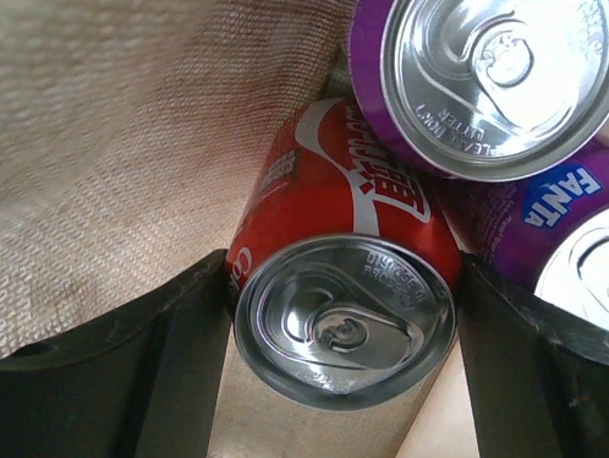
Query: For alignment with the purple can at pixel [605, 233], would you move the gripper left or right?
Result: right
